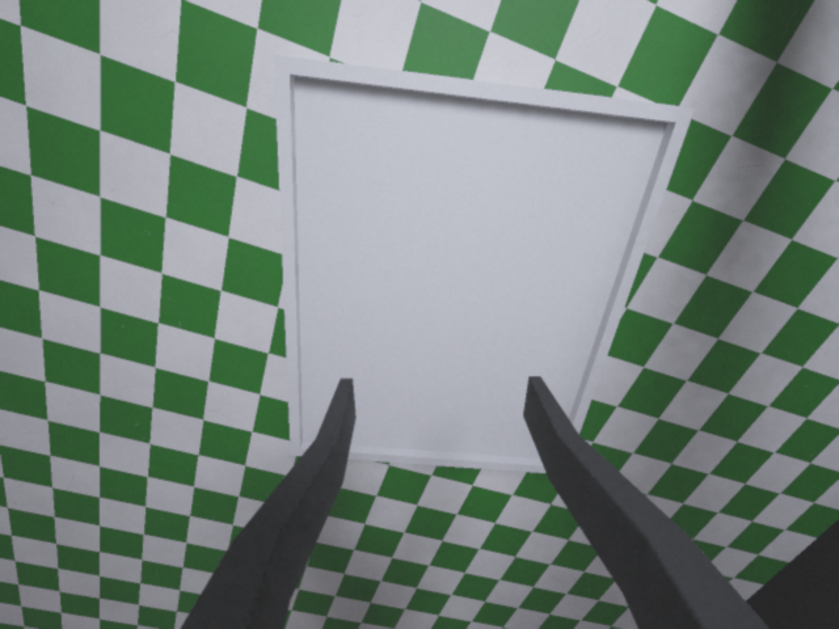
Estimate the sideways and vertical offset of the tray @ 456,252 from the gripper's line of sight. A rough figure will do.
2 cm to the right, 2 cm up
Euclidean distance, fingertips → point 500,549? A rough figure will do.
around 33 cm
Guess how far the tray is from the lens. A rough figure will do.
around 25 cm
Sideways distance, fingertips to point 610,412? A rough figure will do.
15 cm to the right
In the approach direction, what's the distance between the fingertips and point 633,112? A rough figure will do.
around 13 cm
